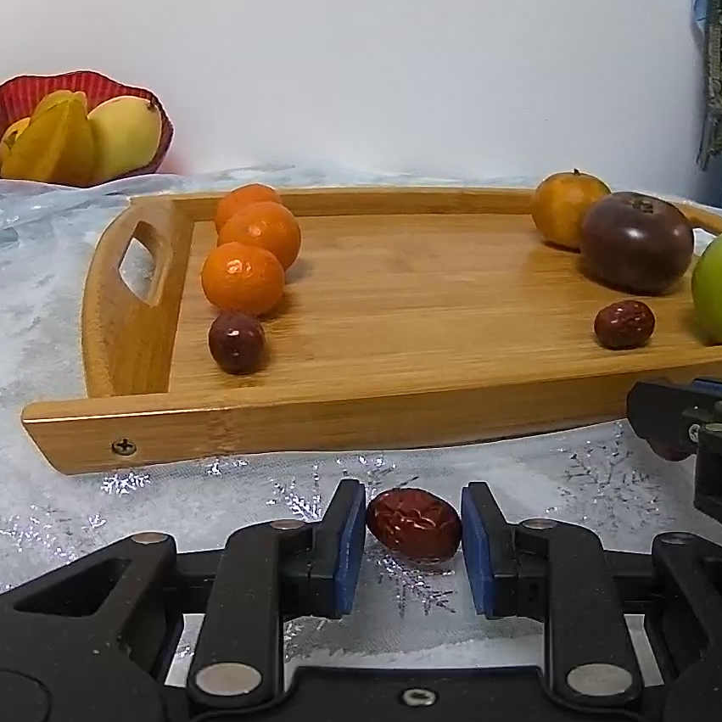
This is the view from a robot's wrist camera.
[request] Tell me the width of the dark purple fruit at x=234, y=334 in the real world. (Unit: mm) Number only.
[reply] 21
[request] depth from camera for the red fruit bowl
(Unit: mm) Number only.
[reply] 521
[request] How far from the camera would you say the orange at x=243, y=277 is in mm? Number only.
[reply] 259
